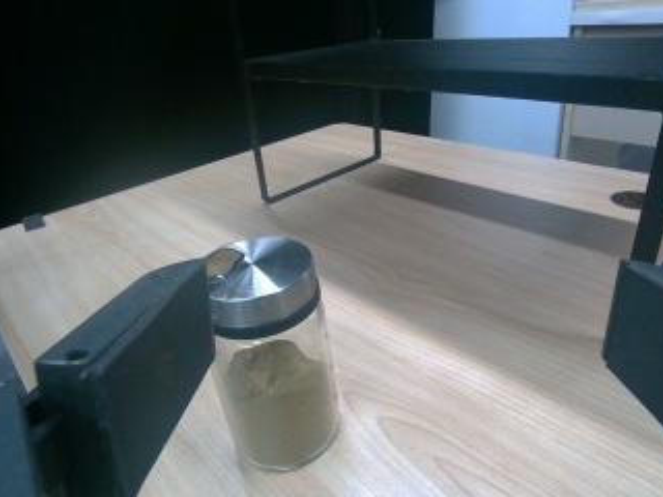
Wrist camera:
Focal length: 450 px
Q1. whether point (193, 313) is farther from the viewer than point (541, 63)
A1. Nope.

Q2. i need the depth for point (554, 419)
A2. Its depth is about 11.0 inches.

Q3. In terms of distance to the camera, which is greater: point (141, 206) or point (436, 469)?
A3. Looks like point (141, 206).

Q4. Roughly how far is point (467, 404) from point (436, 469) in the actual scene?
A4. Around 2.1 inches, point to point.

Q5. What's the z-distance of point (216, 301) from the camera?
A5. Maybe 9.0 inches.

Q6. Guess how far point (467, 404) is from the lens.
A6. That's 11.8 inches.

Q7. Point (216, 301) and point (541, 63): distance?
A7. About 11.9 inches.

